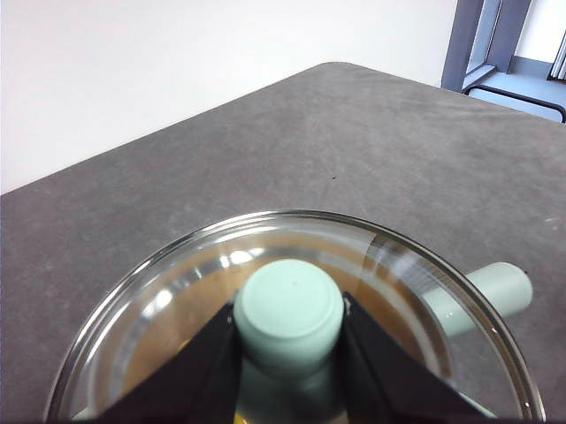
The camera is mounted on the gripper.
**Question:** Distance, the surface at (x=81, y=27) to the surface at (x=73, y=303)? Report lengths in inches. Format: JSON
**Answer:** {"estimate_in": 13.2}

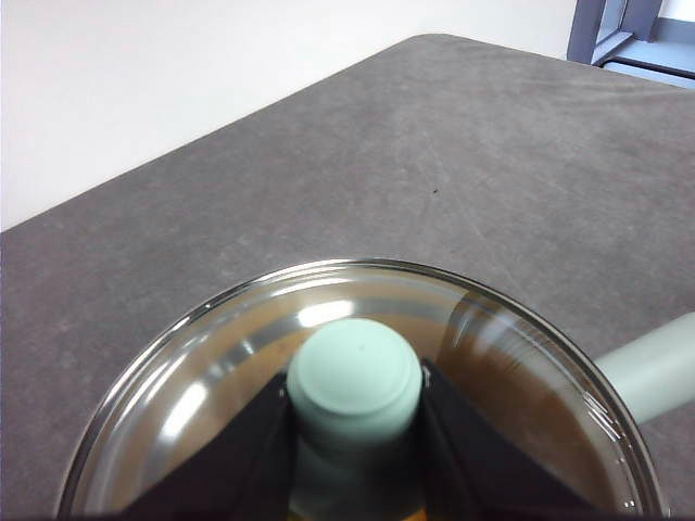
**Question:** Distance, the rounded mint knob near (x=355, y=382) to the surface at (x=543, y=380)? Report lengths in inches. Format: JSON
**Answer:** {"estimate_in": 3.4}

